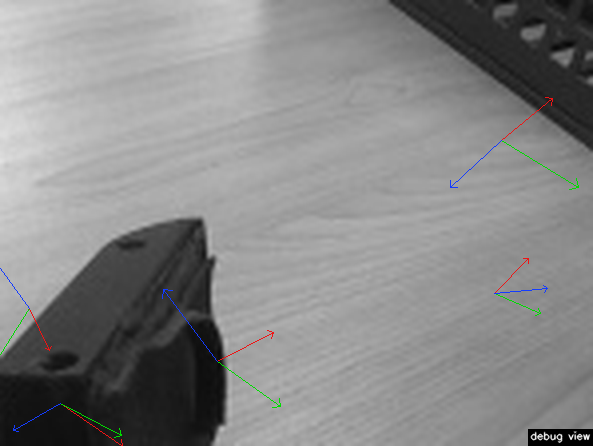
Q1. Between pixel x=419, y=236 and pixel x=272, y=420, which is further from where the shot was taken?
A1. Pixel x=419, y=236.

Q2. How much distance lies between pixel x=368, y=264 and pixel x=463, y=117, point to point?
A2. Roughly 107 mm.

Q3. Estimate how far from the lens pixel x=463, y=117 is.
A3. Roughly 359 mm.

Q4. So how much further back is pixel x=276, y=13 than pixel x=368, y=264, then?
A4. Roughly 125 mm.

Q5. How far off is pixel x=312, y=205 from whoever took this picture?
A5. Roughly 301 mm.

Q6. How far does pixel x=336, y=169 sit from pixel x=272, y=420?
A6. Roughly 117 mm.

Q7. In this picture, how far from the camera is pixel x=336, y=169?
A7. Roughly 319 mm.

